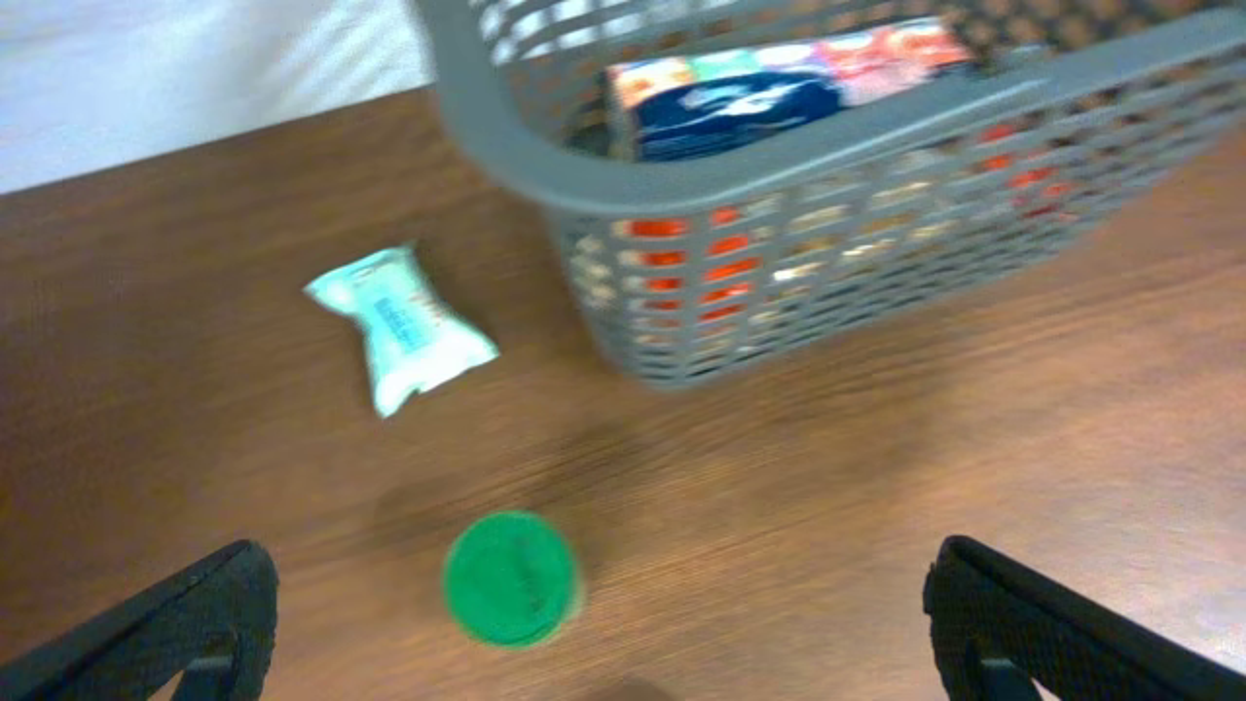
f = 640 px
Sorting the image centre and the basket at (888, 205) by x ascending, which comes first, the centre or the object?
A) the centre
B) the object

A)

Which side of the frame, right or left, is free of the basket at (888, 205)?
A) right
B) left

B)

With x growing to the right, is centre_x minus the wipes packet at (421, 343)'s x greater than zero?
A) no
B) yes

B)

